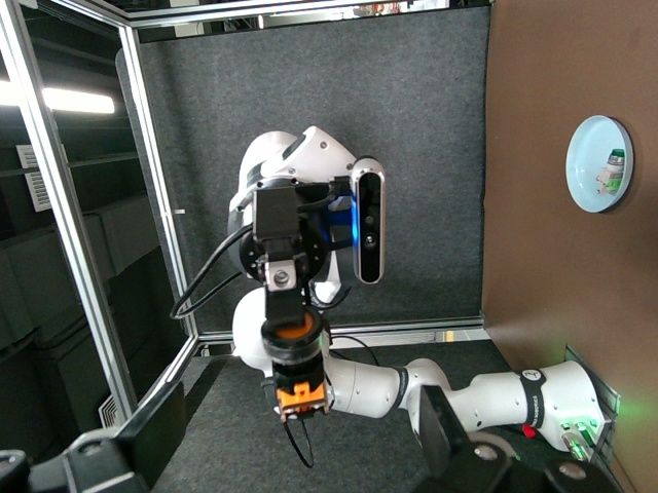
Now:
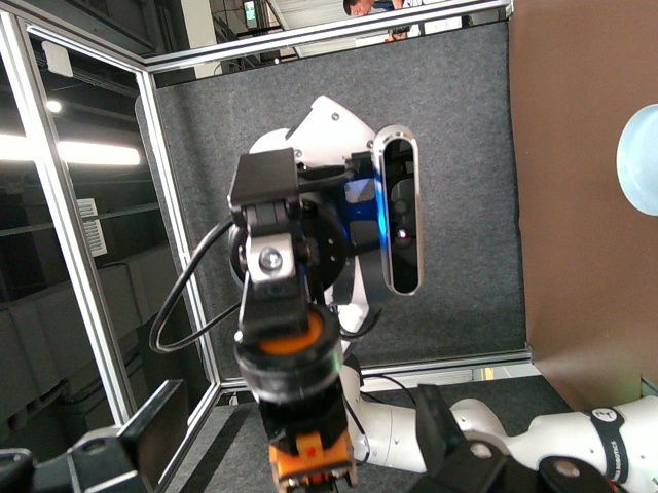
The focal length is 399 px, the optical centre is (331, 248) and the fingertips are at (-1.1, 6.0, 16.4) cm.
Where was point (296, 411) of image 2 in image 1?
[295, 370]
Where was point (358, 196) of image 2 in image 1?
[337, 206]
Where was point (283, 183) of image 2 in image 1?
[289, 223]
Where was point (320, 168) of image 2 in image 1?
[309, 185]
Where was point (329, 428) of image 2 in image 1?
[314, 380]
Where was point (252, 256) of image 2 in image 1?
[270, 274]
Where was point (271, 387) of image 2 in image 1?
[283, 357]
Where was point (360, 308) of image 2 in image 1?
[333, 285]
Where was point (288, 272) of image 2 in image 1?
[292, 285]
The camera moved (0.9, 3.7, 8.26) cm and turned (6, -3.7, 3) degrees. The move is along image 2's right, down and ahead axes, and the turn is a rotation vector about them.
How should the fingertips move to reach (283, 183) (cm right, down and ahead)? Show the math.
Match in image 1: (289, 223)
Lens distortion: small
Without the rotation = (289, 223) rotated by (-6, 3.7, -3) degrees = (315, 266)
Parallax in y = 266 - 183 = 83 px
Pixels from centre = 266 - 248 = 18 px
Depth = (focal length * move down - pixels from centre * move ahead) / parallax = (399 * 3.7 - 18 * 8.26) / 83 = (1476.3 - 148.68) / 83 = 1327.62 / 83 = 16.0 cm
Right of the camera = (x - centre x) * depth / focal length = (283 - 331) * 16.0 / 399 = -1.9 cm
Down from the camera = (y - centre y) * depth / focal length = (183 - 248) * 16.0 / 399 = -2.6 cm
From the fingertips = (right, down, depth) - fingertips = (-1.9, -2.6, 16.0) - (-1.1, 6.0, 16.4) = (-0.8, -8.6, -0.4) cm
Between the fingers? no
